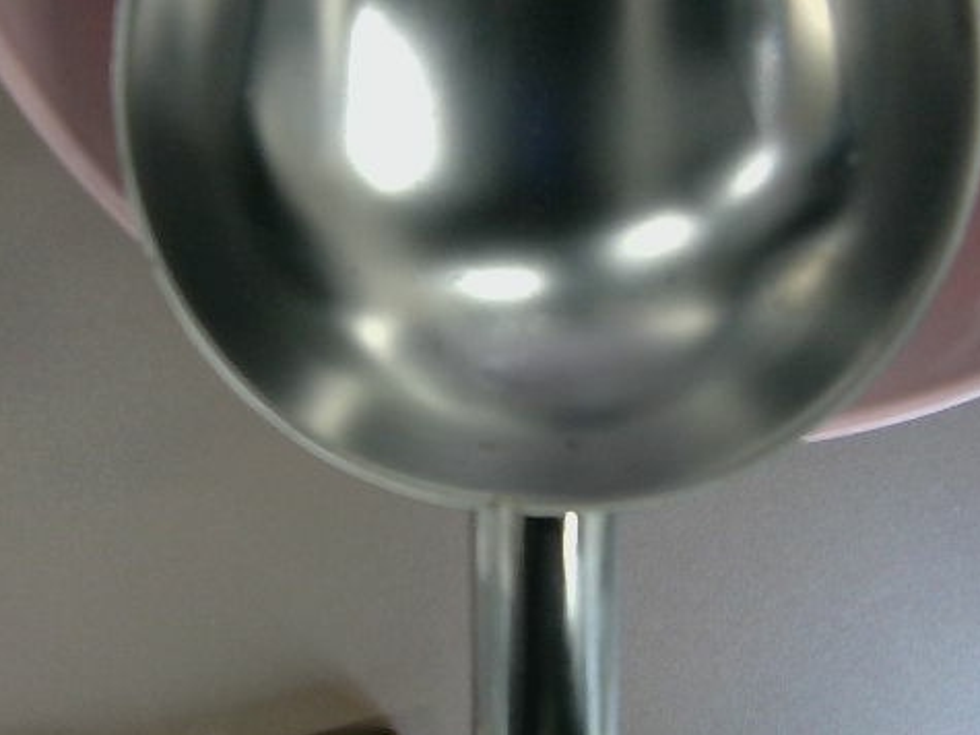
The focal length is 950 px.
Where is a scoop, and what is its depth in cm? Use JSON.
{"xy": [553, 129], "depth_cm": 11.7}
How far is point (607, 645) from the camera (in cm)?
10.4
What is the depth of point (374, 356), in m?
0.110
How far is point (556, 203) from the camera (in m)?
0.116
